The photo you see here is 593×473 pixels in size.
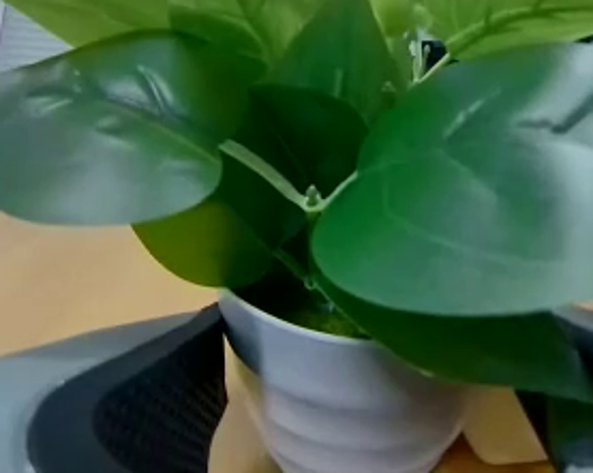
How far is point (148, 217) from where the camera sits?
92 mm

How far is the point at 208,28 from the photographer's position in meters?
0.09

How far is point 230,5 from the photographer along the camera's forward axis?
91 mm

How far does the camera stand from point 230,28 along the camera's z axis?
3.70 inches

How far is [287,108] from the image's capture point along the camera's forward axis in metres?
0.10

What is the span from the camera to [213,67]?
0.10 meters

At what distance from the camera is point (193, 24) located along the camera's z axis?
94mm

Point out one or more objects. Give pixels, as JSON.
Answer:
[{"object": "white ribbed flower pot", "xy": [343, 424]}]
